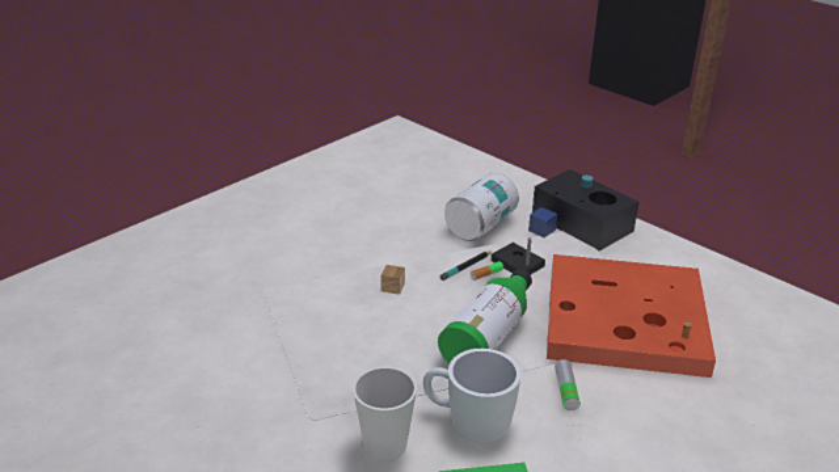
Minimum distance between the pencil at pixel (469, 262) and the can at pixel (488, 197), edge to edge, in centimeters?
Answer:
3 centimeters
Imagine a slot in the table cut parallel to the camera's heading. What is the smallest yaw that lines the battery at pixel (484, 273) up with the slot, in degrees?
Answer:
58°
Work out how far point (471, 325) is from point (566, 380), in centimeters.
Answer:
13 centimeters
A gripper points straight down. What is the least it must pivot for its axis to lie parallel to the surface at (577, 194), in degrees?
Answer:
90°
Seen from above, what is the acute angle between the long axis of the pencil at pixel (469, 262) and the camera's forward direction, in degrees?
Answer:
47°
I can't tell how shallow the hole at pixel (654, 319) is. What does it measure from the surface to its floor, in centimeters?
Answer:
2 centimeters
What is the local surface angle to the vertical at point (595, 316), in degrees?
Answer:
90°
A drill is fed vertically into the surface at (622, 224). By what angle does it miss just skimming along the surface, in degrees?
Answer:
0°
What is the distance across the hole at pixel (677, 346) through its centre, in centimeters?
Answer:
2 centimeters
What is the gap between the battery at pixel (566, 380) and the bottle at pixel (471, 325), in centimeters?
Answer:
7 centimeters
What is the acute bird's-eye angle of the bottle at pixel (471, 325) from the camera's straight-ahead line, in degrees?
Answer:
30°
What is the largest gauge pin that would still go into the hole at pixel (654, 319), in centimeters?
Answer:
3 centimeters
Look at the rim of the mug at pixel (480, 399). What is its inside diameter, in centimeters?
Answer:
7 centimeters
